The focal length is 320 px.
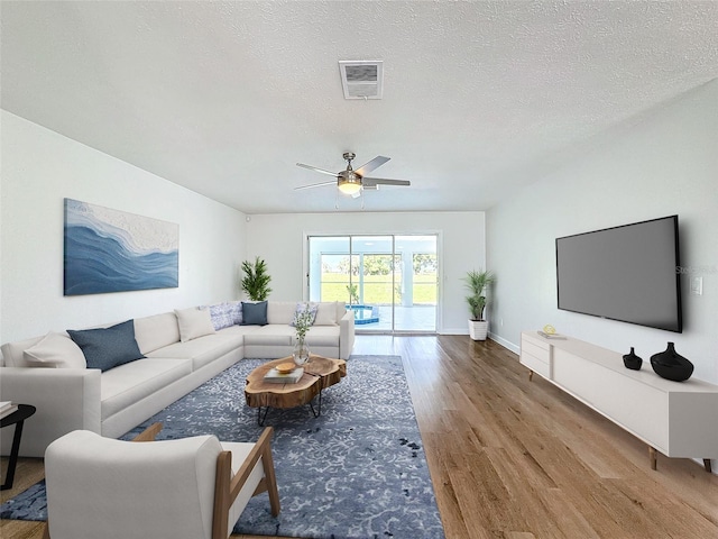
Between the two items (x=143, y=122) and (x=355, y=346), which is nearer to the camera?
(x=143, y=122)

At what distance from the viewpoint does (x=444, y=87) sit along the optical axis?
2170mm

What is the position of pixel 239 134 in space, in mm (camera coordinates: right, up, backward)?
(-1109, 1254, -2924)

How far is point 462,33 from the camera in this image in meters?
1.70

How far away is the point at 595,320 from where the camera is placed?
3.29 metres

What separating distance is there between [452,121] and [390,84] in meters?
0.78

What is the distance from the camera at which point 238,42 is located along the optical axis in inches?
69.5

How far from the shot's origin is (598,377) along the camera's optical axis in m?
2.66

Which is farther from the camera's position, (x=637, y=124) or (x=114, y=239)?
(x=114, y=239)

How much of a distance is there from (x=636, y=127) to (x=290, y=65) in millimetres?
2964

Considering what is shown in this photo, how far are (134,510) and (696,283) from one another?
345cm

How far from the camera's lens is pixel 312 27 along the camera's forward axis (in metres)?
1.67

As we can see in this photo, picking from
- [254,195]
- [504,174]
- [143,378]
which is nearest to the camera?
[143,378]

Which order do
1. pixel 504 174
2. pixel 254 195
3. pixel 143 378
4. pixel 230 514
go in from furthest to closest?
1. pixel 254 195
2. pixel 504 174
3. pixel 143 378
4. pixel 230 514

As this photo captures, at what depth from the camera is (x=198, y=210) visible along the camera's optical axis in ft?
17.1

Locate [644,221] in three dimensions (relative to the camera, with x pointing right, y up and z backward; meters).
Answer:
(2.37, 0.40, -2.61)

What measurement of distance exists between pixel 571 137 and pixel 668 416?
240 centimetres

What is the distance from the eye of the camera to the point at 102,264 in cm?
341

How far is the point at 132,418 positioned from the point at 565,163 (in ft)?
16.6

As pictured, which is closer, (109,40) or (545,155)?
(109,40)

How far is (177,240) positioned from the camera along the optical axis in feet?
15.3

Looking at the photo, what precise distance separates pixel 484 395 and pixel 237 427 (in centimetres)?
250

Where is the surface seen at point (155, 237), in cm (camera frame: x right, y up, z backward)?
(-272, 43, -420)
